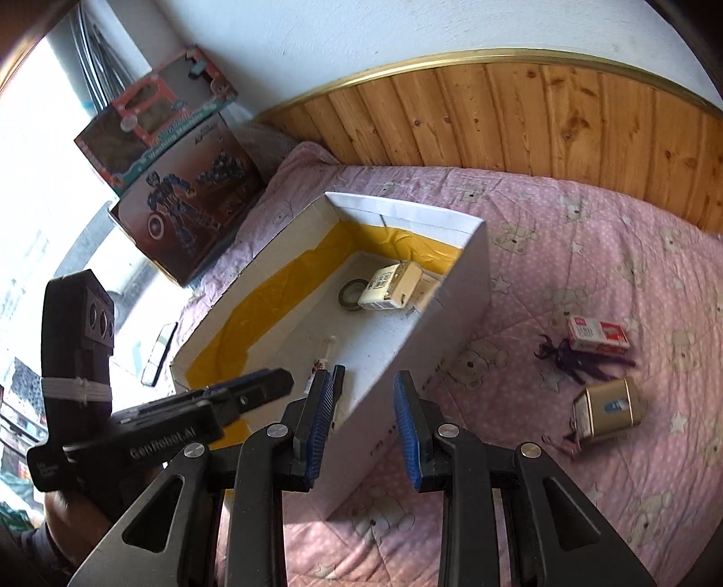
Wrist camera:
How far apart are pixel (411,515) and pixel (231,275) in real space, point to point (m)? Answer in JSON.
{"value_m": 0.573}

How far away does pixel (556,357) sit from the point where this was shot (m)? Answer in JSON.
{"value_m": 0.220}

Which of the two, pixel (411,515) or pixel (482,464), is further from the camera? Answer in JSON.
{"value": "pixel (411,515)"}

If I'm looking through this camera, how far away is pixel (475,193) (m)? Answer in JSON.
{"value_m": 0.414}

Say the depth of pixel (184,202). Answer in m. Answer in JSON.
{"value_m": 0.637}

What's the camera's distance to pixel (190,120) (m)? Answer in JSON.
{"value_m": 0.558}

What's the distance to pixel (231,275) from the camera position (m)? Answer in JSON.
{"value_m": 0.578}

